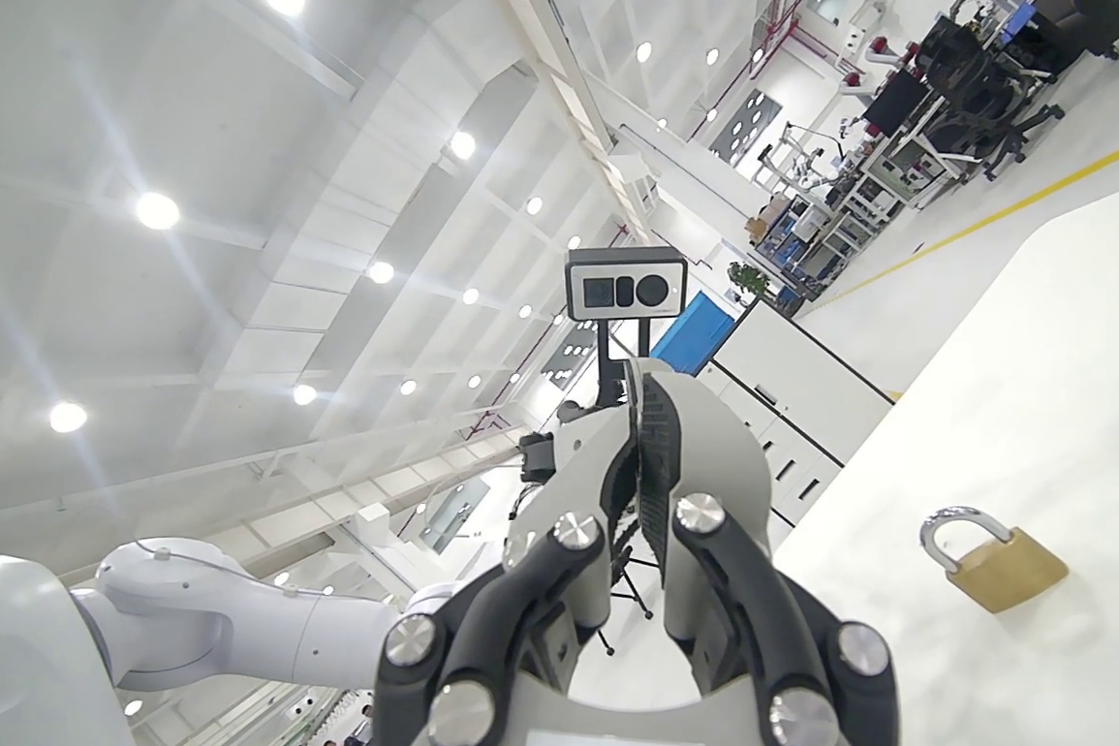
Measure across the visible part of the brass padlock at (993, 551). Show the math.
True span ≈ 4.1 cm
Endpoints: (962, 591), (1011, 528)
Span in the image = √((1011 − 962)² + (591 − 528)²) = 80 px
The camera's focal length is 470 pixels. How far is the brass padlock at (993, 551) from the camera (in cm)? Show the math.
Distance = focal length × true span / span in the image = 470 × 4.1 / 80 = 24.1 cm
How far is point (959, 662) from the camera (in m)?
0.233
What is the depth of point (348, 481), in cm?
509.3
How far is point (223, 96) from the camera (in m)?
2.125
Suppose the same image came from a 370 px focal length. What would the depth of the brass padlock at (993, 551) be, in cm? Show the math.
Distance = focal length × true span / span in the image = 370 × 4.1 / 80 = 19.0 cm
